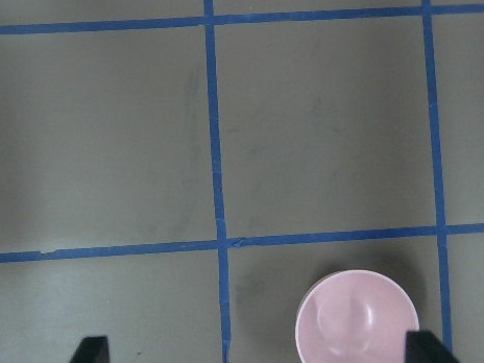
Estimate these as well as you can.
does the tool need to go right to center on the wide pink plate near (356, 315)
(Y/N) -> Y
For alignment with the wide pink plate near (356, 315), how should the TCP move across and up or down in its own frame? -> right by 0.129 m, then down by 0.129 m
